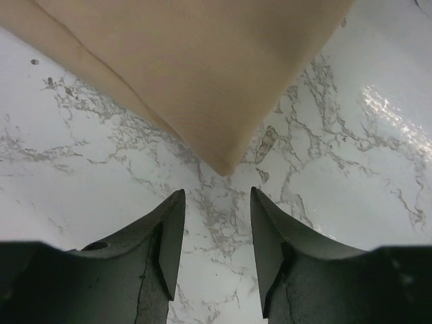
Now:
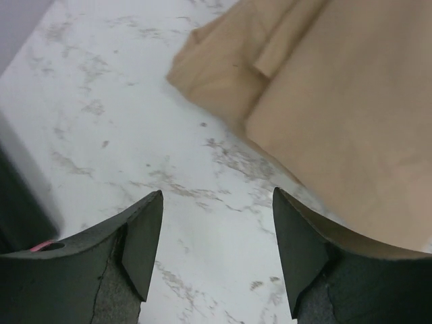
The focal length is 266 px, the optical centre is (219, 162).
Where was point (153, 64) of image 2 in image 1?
out of view
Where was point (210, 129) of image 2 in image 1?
[43, 66]
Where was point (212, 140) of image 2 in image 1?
[50, 79]
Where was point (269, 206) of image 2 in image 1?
[135, 148]
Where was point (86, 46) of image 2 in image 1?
out of view
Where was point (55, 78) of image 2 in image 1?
out of view
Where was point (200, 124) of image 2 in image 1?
[31, 62]
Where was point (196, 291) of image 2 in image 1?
hidden
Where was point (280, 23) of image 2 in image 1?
out of view
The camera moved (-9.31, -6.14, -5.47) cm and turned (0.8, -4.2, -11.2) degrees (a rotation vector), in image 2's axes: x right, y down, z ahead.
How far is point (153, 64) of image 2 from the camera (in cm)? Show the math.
Match in image 1: out of view, so can't triangulate
Depth by eye ≈ 27.7 cm
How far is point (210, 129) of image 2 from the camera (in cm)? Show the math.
Match in image 1: (43, 66)
Lens distortion: small
Corrected for the turn = (43, 66) rotated by (-0.8, 4.2, 11.2) degrees = (91, 45)
Parallax in x = 91 - 210 = -119 px
Pixels from centre = 91 - 219 = -128 px
Depth = (focal length * move right - pixels from centre * move ahead) / parallax = (266 * (-9.31) - (-128) * (-5.47)) / (-119) = (-2476.46 - 700.16) / (-119) = -3176.62 / (-119) = 26.7 cm
